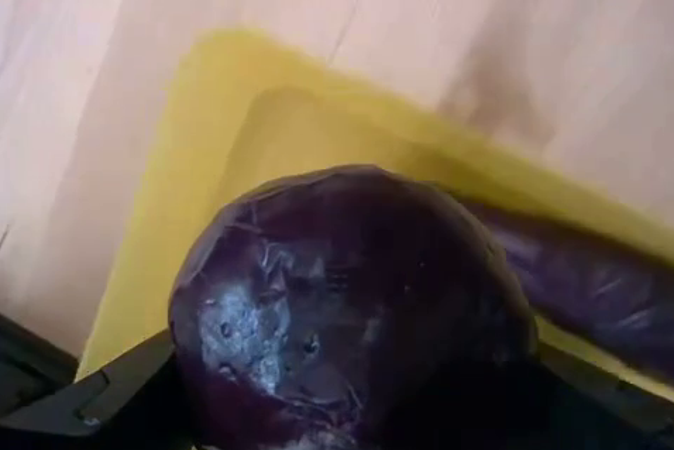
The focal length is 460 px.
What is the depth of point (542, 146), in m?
0.186
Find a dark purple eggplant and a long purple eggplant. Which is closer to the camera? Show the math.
Dark purple eggplant: pixel (354, 323), depth ~ 7.0 cm
Long purple eggplant: pixel (611, 294), depth ~ 14.7 cm
Comparison: 7.0 < 14.7
Closer to the camera: dark purple eggplant
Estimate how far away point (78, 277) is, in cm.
24.5
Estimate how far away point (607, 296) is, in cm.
14.7
